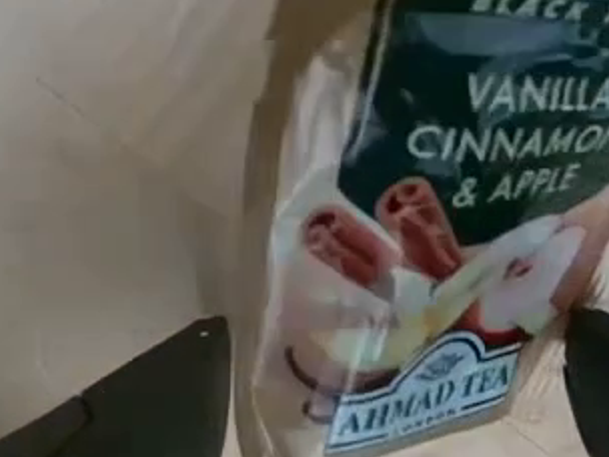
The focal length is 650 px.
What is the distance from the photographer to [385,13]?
6.1 centimetres

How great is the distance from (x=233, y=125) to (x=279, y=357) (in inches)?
1.23

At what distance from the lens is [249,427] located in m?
0.10

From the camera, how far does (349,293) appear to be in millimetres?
81

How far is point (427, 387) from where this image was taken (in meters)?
0.09

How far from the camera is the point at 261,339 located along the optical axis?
0.281 feet

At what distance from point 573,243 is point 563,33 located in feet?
0.10

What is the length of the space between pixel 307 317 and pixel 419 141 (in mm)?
27

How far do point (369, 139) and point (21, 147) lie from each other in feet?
0.14

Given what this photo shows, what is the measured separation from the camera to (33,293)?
9.3 centimetres

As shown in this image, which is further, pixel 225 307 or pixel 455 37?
pixel 225 307

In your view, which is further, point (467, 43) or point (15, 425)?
point (15, 425)

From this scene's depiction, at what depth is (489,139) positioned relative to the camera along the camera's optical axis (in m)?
0.07

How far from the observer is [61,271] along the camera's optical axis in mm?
90

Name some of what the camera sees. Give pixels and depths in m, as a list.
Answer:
- tea sachet (455, 209): 0.076 m

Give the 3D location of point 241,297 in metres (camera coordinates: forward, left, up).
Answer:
(0.090, 0.009, -0.009)

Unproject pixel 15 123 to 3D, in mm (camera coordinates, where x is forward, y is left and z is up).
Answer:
(78, 34, 12)

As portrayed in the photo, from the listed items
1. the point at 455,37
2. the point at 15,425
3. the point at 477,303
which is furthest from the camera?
the point at 15,425
